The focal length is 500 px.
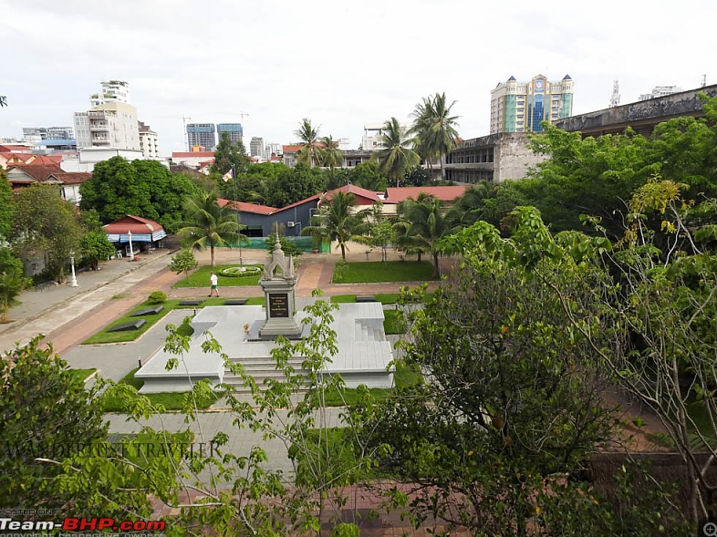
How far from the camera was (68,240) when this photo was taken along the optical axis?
84.0 feet

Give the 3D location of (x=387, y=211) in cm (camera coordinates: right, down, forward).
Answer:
(219, -437, 3828)

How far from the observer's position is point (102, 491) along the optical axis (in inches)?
207

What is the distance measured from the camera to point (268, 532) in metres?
4.70

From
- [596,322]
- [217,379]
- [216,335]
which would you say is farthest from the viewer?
[216,335]

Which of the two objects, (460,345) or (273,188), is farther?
(273,188)

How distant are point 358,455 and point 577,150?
1334 cm

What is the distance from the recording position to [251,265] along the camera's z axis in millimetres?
30246

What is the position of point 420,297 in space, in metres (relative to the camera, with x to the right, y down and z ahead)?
(0.92, 0.43, 7.51)

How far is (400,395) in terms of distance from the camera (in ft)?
22.7

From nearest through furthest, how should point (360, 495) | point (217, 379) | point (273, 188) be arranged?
point (360, 495) → point (217, 379) → point (273, 188)

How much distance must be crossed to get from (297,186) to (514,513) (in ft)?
137

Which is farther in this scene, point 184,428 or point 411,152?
point 411,152

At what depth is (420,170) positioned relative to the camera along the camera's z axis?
194 feet

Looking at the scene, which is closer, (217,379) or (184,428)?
(184,428)

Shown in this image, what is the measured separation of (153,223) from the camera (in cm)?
3403

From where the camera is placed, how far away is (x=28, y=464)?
18.7ft

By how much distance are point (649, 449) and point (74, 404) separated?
34.4ft

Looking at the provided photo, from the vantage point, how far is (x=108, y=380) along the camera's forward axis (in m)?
6.19

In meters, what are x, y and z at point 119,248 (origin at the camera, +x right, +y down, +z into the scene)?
(-16.13, -1.36, 34.09)

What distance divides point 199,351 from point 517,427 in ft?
38.4

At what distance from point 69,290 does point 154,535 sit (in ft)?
78.8

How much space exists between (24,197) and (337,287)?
53.4 ft
